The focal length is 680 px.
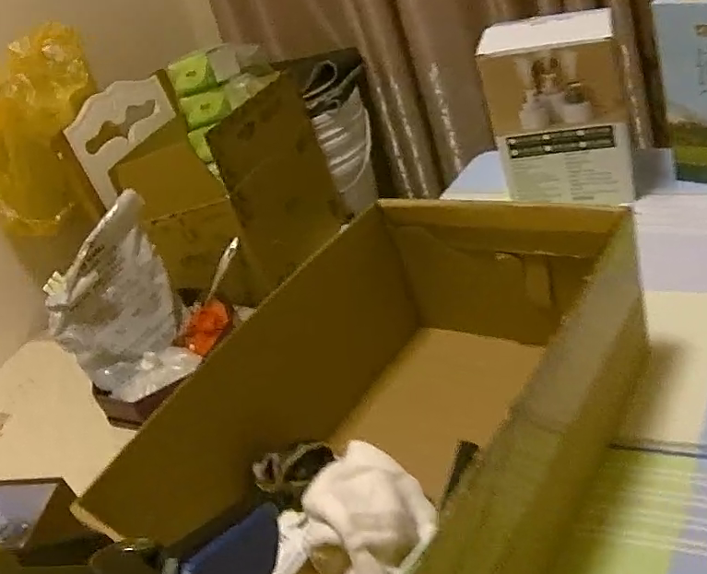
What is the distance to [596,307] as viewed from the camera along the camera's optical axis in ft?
1.242

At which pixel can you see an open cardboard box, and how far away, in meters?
(568,366), 0.350 meters

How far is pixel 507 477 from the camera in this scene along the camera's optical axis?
308 mm

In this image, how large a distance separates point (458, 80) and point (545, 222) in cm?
135.0

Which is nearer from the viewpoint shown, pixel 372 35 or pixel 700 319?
pixel 700 319

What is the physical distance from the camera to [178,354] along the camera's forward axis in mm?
1182

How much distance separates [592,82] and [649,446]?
365mm

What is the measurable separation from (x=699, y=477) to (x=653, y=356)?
0.125 metres

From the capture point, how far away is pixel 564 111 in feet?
2.101

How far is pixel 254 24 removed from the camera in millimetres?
1961

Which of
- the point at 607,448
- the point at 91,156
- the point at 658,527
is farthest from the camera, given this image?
the point at 91,156

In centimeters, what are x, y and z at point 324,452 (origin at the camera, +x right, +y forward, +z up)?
(-2.1, 45.2, -10.9)

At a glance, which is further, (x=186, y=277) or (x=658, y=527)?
(x=186, y=277)

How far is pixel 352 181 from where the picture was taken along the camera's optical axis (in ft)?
5.586

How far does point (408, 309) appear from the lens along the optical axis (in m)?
0.597

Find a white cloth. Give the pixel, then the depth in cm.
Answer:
[371, 513], 38.4 cm

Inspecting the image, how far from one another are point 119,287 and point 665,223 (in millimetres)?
949

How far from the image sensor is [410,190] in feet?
6.197

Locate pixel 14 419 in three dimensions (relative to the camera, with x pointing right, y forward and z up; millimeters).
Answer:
(-752, 1361, -266)
